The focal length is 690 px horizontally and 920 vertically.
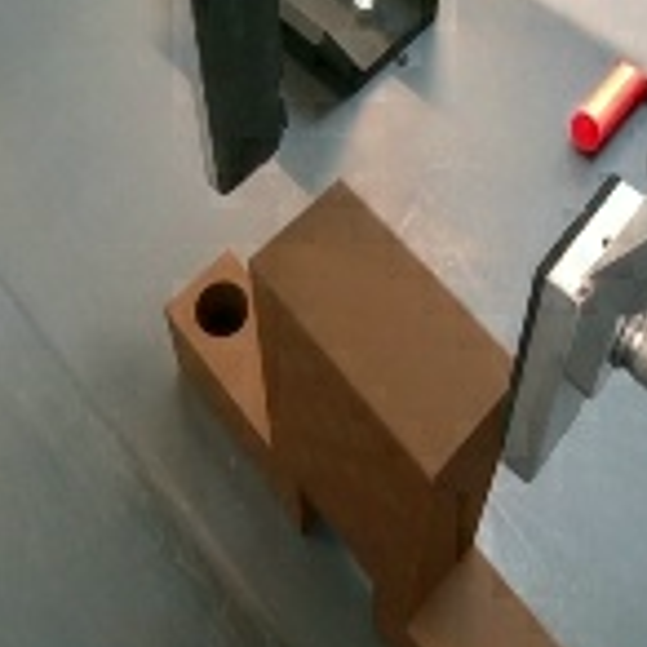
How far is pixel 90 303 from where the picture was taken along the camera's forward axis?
289mm

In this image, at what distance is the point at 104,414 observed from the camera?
264 mm

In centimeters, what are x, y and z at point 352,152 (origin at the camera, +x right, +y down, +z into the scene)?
(1.3, -5.8, 32.7)

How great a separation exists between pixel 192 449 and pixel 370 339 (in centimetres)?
12.3

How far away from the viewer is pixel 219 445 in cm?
25.8

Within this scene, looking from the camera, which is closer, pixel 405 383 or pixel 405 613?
pixel 405 383

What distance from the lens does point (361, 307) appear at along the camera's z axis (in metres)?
0.16

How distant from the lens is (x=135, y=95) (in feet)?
1.14

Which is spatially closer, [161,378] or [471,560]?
[471,560]

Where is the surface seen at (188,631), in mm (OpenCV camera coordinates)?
(-39, 67, 194)

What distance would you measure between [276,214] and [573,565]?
0.17m

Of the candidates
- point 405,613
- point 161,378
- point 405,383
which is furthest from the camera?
point 161,378

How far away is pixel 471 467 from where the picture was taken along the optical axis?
15.6cm

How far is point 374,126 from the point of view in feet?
1.10

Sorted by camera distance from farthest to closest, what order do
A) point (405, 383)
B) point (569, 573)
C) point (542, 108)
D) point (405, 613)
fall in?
point (542, 108), point (569, 573), point (405, 613), point (405, 383)

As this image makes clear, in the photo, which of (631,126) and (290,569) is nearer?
(290,569)

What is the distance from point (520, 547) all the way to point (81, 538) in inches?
5.73

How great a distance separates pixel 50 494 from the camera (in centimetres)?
20.7

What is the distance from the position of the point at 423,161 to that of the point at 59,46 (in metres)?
0.19

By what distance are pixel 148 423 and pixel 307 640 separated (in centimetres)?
8.9

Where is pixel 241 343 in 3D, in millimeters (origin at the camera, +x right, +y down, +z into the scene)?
(-28, 6, 241)

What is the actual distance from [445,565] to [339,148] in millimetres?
179

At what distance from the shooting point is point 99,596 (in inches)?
7.35
